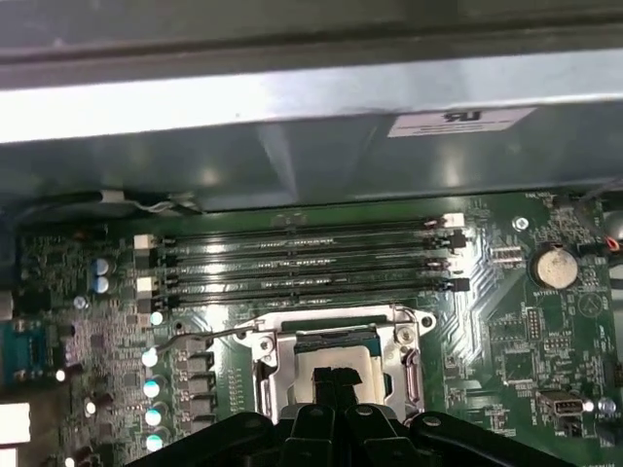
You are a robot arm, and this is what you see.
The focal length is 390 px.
The distance from the camera to the spot at pixel [199, 274] comes out to 196 mm.
Depth-wise, of the spot at pixel [105, 195] and the spot at pixel [446, 319], the nearer is the spot at pixel [105, 195].
The camera is separated from the spot at pixel [344, 404] by 128 mm.
